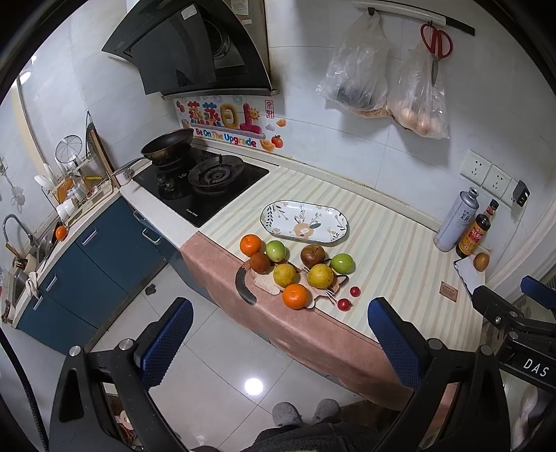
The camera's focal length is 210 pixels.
Would a positive result for the width of the floral plate located at <298, 220> minus the width of the green fruit located at <342, 263> indicate a calculation mistake?
(A) no
(B) yes
A
For someone facing the lens head-on, which arm, left or right, could reach the frying pan located at <157, 153> without crossing their body?
(A) right
(B) left
A
If the left arm grips the green fruit located at <342, 263> across its width and the right arm grips the floral plate located at <298, 220> the same way, which arm's gripper is open wider, left arm or right arm?
(A) left arm
(B) right arm
B
